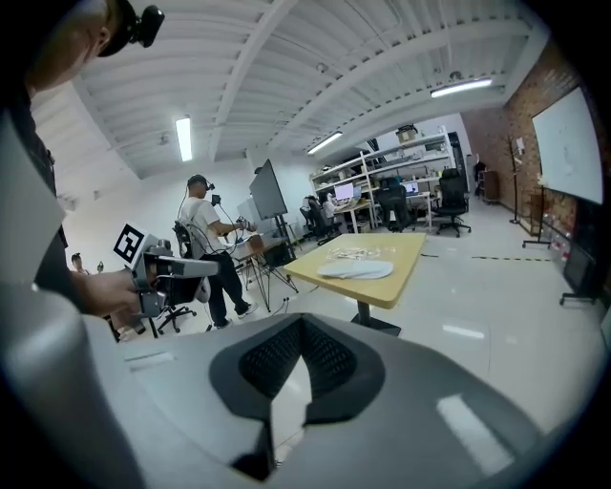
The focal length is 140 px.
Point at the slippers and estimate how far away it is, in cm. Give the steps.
Location: (355, 270)
Endpoints: (318, 269), (392, 269)
Span in pixels = 392 − 318 = 74 px
Physical span ≈ 29.4 cm
Distance = focal length × physical span / span in pixels = 140 × 29.4 / 74 = 55.6 cm
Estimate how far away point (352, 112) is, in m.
2.54
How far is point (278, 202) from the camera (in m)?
1.80
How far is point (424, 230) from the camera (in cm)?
238.8
